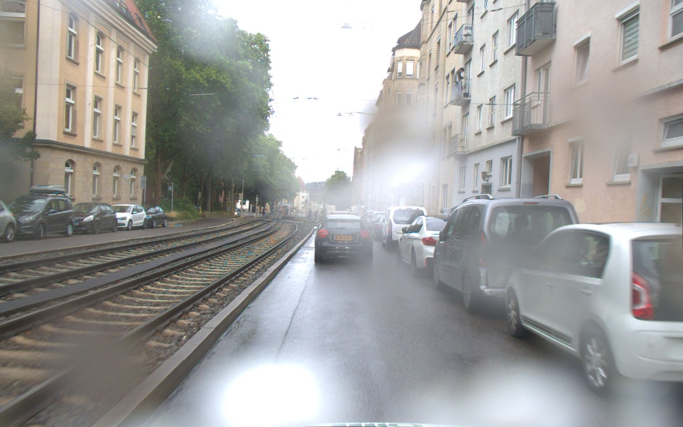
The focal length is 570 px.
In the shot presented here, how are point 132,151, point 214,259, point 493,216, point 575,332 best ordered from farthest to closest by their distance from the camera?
1. point 132,151
2. point 214,259
3. point 493,216
4. point 575,332

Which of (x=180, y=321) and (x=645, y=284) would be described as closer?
(x=645, y=284)

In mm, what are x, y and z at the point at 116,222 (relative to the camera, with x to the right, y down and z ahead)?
(-12267, 630, 30568)

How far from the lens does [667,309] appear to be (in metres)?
4.72

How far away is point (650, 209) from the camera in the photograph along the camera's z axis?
1294cm

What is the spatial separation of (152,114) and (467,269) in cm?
5153

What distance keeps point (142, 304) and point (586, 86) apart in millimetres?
13164

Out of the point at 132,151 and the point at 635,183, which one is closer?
the point at 635,183

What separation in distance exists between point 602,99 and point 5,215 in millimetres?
19496

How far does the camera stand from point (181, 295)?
34.0 feet

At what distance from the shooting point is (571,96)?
1731cm

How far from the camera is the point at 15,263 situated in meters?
13.1

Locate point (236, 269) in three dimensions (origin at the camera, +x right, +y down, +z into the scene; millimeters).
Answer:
(-2911, 1486, 15077)

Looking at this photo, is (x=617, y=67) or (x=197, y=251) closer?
(x=617, y=67)

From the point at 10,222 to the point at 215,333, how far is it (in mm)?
17052

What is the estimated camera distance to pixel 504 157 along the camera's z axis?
2415 centimetres

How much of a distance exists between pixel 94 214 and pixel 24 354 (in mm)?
24060

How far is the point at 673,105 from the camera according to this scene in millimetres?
12003

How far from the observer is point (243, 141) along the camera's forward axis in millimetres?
59602

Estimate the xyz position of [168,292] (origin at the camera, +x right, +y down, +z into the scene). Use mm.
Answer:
(-3335, 1460, 10718)

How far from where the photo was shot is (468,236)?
8933mm

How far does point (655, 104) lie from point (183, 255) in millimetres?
12926

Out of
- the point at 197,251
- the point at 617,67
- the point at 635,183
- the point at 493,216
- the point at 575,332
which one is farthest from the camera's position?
the point at 197,251
